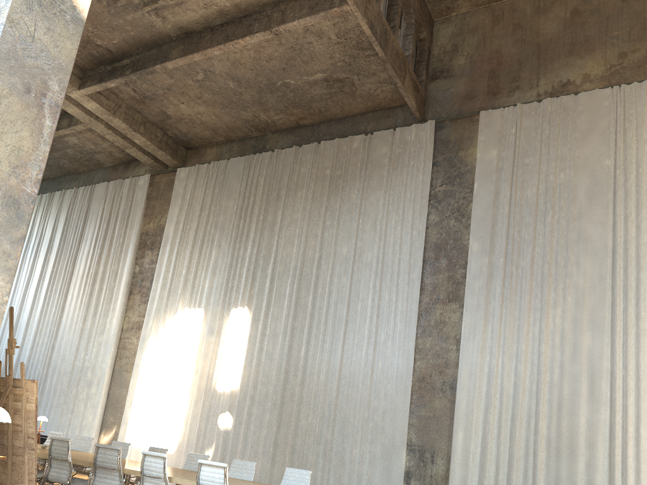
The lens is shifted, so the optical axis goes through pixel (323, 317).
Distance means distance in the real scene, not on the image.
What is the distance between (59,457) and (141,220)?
10.0 m

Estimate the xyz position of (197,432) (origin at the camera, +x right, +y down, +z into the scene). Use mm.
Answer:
(-2940, 2677, 12950)

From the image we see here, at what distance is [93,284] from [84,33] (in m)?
7.00

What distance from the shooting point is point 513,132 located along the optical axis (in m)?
11.2

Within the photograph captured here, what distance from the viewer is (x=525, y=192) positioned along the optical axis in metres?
10.8

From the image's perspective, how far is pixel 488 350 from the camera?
33.9ft

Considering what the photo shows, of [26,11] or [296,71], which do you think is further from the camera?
[296,71]

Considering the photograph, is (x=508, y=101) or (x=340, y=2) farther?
(x=508, y=101)

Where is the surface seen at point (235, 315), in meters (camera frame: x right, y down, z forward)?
(-2.14, -0.05, 13.47)

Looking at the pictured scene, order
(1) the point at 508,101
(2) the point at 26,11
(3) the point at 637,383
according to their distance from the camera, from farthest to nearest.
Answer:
1. (1) the point at 508,101
2. (3) the point at 637,383
3. (2) the point at 26,11

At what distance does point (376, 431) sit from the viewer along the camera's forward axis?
10866mm

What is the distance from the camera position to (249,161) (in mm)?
14694

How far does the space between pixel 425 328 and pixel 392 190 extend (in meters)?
3.27

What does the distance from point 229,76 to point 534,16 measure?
6.80 m

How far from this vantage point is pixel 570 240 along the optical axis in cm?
1007

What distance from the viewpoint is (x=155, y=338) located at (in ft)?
47.4

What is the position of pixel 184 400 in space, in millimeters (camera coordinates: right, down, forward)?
(-3359, 2015, 13449)

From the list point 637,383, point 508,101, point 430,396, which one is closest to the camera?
point 637,383

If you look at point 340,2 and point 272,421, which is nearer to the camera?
point 340,2

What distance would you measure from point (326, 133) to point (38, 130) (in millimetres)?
10137

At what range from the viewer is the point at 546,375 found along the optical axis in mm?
9649

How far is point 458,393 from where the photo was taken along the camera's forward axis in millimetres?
10287

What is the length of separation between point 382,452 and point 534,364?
3278mm
